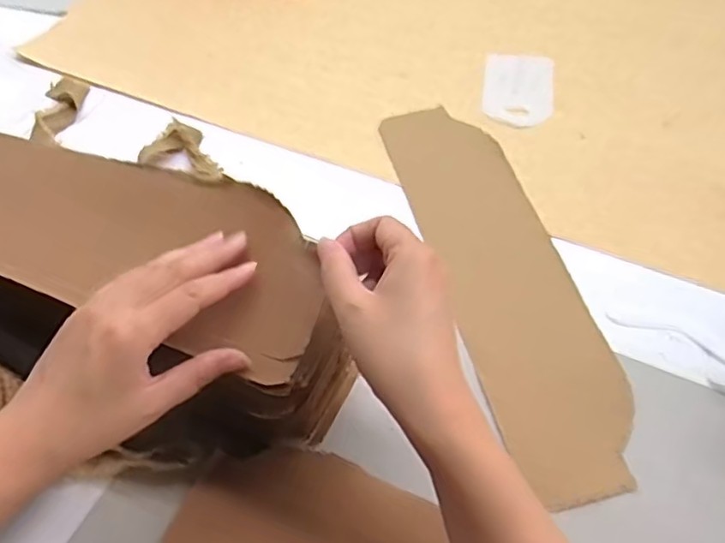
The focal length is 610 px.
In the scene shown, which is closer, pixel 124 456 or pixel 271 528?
pixel 271 528

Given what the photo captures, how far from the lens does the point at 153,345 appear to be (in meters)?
0.34

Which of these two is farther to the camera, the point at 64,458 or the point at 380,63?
the point at 380,63

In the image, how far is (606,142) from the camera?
59.1cm

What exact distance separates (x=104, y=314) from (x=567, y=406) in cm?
32.5

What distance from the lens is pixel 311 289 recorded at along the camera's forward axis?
37.4cm

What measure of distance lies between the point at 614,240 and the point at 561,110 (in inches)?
6.48

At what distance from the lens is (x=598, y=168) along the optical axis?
1.893 ft

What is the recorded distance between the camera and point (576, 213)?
0.56 metres

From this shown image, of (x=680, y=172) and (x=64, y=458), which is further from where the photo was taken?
(x=680, y=172)

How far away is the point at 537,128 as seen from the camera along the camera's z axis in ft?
2.03

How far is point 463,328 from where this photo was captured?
1.649 ft

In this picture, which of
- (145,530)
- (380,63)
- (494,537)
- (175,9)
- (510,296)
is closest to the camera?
(494,537)

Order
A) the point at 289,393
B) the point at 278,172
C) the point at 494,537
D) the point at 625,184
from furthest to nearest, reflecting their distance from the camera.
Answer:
the point at 278,172 > the point at 625,184 > the point at 289,393 > the point at 494,537

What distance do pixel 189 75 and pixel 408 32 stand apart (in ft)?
0.87

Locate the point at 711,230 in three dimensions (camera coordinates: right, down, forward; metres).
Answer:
(0.302, -0.035, 0.531)

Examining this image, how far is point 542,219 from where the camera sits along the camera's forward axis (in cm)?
55.9

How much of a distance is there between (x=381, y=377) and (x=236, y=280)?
0.12 m

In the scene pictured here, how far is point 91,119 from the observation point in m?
0.69

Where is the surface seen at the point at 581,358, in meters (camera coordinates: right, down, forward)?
(0.169, 0.067, 0.473)

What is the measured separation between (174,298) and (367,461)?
284 mm

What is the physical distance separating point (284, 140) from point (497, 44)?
27.5cm

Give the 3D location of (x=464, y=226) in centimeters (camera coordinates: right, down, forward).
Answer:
(9.3, -4.1, 55.6)
